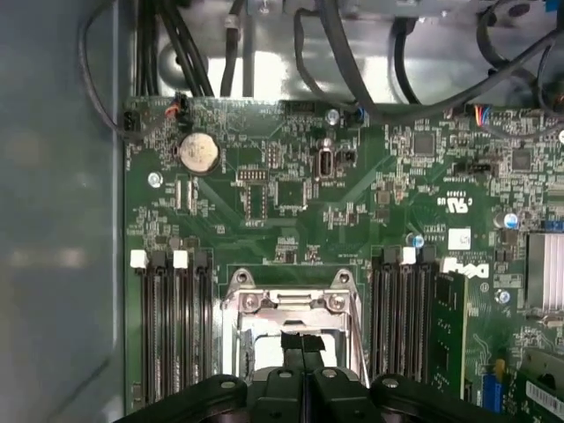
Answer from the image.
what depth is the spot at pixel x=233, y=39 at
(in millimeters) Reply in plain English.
Seen from the camera, the spot at pixel x=233, y=39 lies at a depth of 202mm.

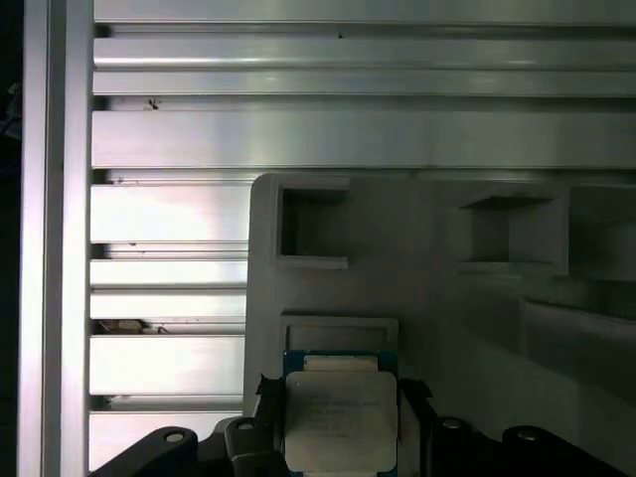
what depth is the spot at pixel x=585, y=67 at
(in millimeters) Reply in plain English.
Seen from the camera, the spot at pixel x=585, y=67 lies at a depth of 215mm.

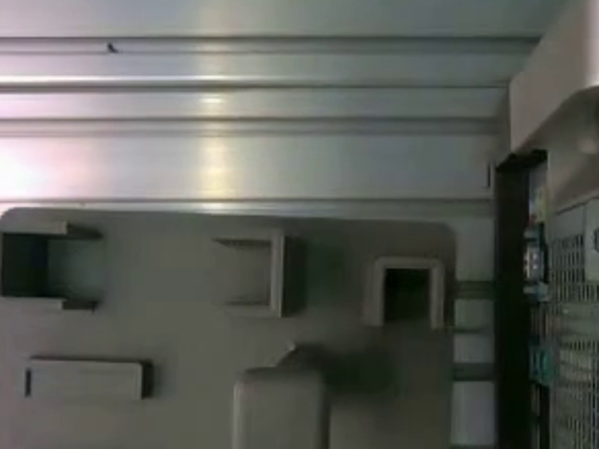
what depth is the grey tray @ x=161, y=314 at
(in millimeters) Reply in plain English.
Seen from the camera, the grey tray @ x=161, y=314 lies at a depth of 389mm.

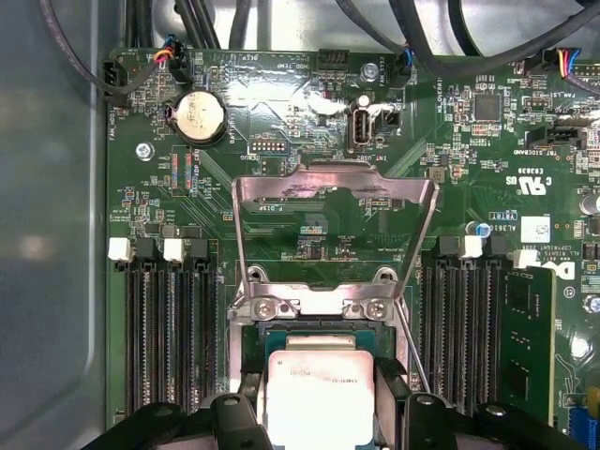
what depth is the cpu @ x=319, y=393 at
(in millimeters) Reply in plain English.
Seen from the camera, the cpu @ x=319, y=393 lies at a depth of 146mm.

